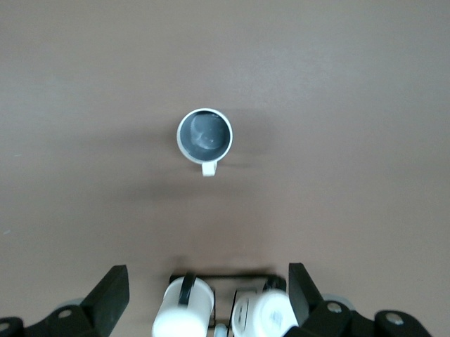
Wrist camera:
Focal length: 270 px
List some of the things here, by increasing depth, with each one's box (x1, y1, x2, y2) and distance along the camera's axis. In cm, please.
white mug: [231, 289, 298, 337]; 43.0 cm
white mug: [152, 273, 214, 337]; 43.1 cm
white mug: [176, 108, 233, 176]; 49.6 cm
black wire rack: [169, 273, 287, 337]; 50.2 cm

